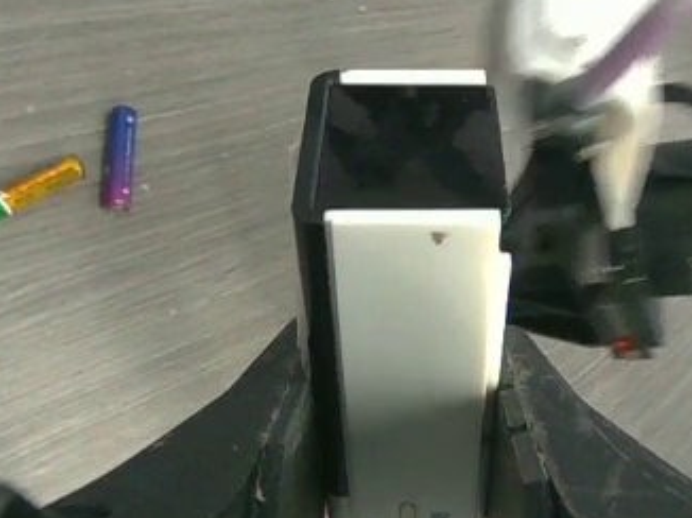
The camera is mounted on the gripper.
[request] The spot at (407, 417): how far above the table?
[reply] Its height is 9.7 in.
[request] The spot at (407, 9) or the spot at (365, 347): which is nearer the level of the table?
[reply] It's the spot at (407, 9).
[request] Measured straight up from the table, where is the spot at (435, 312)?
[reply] Its height is 10.2 in.
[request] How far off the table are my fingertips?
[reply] The tips are 8.8 in up.
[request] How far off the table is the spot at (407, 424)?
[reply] It's 9.6 in up.
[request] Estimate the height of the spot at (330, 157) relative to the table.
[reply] Its height is 10.1 in.
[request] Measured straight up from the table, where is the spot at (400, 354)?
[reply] It's 9.9 in up.
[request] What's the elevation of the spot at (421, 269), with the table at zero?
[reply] It's 10.3 in up.
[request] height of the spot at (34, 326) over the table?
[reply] Its height is 0.0 in.
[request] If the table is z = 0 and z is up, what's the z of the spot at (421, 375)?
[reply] It's 9.9 in up.
